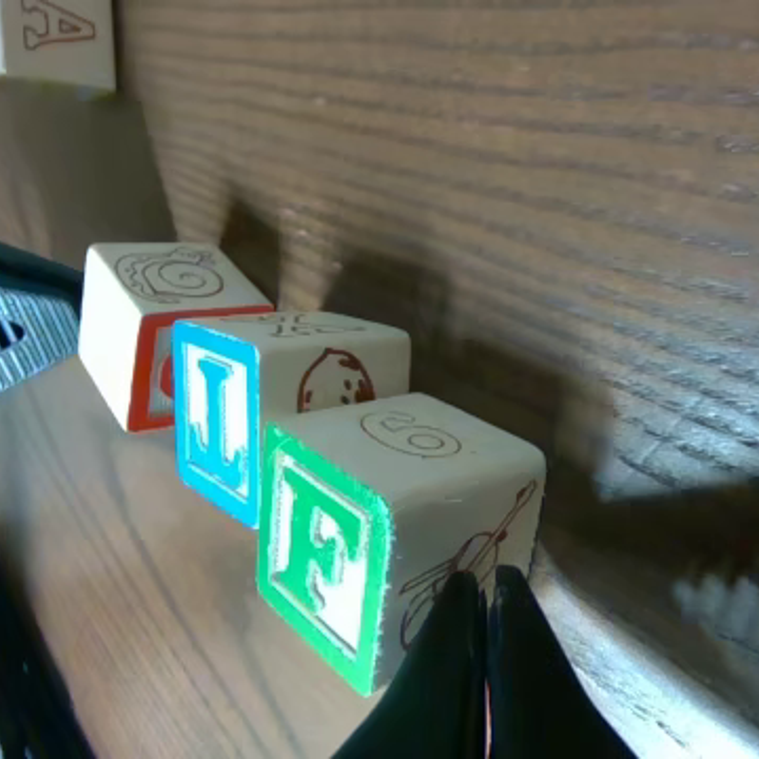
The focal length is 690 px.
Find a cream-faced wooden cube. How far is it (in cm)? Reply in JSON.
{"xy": [401, 483], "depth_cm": 8.5}
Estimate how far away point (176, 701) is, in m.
0.22
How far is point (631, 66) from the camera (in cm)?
8.5
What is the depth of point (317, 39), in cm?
12.9
